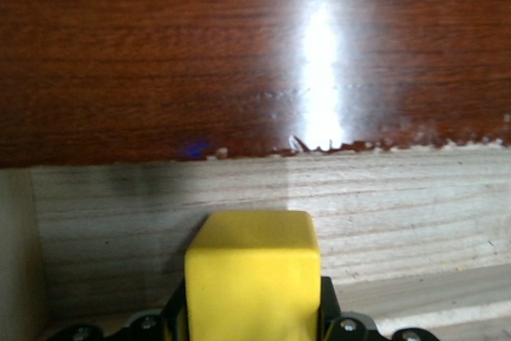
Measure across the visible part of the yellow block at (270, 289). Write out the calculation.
Actual size: about 5.0 cm
Edge pixels: (186, 289), (320, 289)
Size in pixels = 320 - 186 = 134 px
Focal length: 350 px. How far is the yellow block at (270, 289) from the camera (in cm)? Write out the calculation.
Depth = focal length * actual size / size in pixels = 350 * 5.0 / 134 = 13.1 cm
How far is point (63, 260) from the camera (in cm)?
17.5
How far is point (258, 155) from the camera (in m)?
0.104
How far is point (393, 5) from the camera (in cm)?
10.6
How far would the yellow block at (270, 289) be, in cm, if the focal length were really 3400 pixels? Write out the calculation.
Depth = focal length * actual size / size in pixels = 3400 * 5.0 / 134 = 126.9 cm
